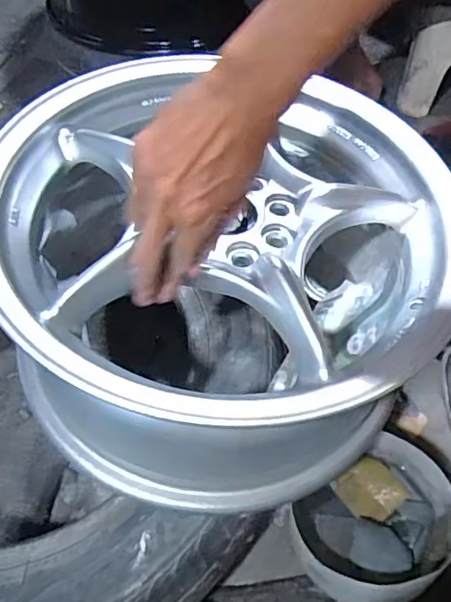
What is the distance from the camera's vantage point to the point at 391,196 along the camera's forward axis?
485mm

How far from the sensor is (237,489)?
1.608 feet

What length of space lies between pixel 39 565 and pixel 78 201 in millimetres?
338

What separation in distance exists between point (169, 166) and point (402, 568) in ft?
1.448

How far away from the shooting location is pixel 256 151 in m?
0.349

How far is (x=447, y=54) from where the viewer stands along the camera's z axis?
0.911 metres

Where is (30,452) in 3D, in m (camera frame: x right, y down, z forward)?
(-0.244, 0.188, 0.708)

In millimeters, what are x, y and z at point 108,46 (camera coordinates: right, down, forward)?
(-204, -441, 924)

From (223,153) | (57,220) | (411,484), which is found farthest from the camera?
(411,484)

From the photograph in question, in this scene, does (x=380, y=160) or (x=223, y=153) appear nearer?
(x=223, y=153)

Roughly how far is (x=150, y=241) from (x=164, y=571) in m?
0.281

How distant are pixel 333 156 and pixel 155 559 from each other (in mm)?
422

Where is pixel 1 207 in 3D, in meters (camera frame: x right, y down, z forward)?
(-0.181, -0.076, 0.442)

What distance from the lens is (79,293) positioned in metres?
0.401

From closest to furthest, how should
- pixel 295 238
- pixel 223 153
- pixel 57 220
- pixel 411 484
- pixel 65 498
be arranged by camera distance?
pixel 223 153 → pixel 295 238 → pixel 57 220 → pixel 411 484 → pixel 65 498

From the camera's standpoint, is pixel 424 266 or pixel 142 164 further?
pixel 424 266

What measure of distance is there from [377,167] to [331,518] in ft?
1.203

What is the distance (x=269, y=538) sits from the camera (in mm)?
639

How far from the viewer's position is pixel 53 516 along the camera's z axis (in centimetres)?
66.3

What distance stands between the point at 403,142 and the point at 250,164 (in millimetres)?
248

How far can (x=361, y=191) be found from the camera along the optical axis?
47.6 centimetres

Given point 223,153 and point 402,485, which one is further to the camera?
point 402,485

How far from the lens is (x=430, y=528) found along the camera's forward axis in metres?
0.570
